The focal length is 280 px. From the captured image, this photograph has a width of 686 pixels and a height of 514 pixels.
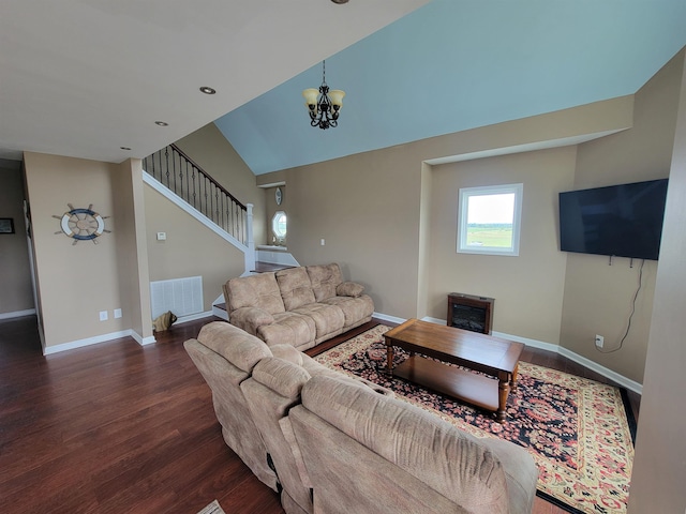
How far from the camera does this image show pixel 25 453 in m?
1.89

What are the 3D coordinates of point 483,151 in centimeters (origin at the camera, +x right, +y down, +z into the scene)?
(177, -132, 347)

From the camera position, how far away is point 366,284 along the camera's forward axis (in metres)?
4.80

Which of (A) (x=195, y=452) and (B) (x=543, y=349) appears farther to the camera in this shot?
(B) (x=543, y=349)

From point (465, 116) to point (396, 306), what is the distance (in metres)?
2.81

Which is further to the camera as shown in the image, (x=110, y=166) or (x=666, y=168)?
(x=110, y=166)

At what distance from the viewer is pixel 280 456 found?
1.33 meters

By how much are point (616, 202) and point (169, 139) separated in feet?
14.3

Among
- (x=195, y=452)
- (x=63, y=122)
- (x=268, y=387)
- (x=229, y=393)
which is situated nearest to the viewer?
(x=268, y=387)

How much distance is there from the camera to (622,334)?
275 cm

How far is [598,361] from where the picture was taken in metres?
2.96

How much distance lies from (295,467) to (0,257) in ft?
20.8

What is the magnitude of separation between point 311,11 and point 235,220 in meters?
6.15

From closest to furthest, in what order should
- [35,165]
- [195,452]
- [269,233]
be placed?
[195,452], [35,165], [269,233]

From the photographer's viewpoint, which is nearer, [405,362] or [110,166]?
[405,362]

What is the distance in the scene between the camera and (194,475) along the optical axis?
1711mm

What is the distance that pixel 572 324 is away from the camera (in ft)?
10.7

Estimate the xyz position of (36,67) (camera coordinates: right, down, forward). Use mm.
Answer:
(-1660, -1026, 1502)

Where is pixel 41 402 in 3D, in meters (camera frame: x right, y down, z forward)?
(-2.65, 1.28, 2.43)

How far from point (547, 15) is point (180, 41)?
9.19 ft

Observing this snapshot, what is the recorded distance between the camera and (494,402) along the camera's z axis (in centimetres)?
234

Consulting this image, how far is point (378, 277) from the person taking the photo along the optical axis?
182 inches

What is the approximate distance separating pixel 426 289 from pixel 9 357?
540 cm
